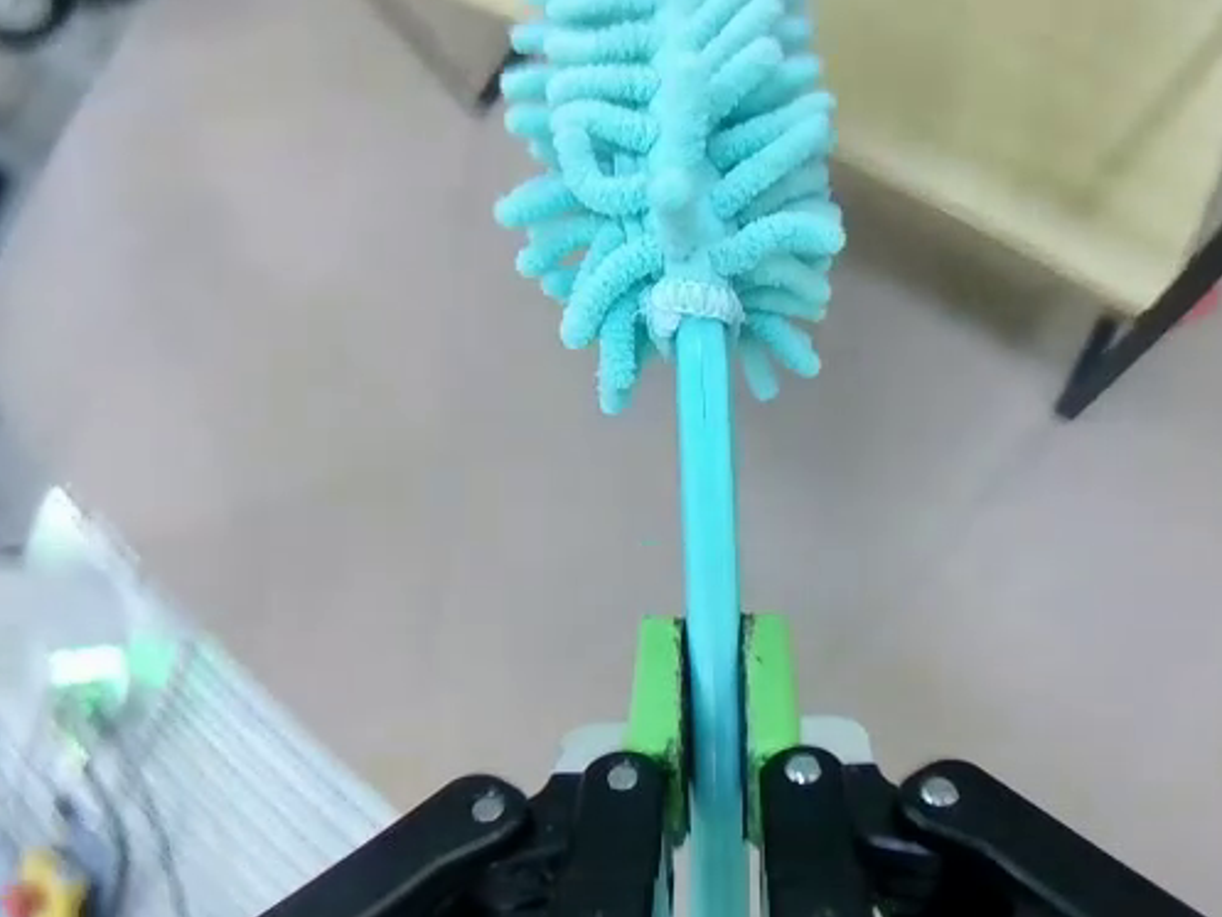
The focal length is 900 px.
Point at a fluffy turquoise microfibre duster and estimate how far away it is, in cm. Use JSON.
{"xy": [670, 104], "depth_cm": 15.4}
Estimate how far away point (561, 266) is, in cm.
17.1
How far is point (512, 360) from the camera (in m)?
0.523
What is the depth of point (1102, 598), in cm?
38.6
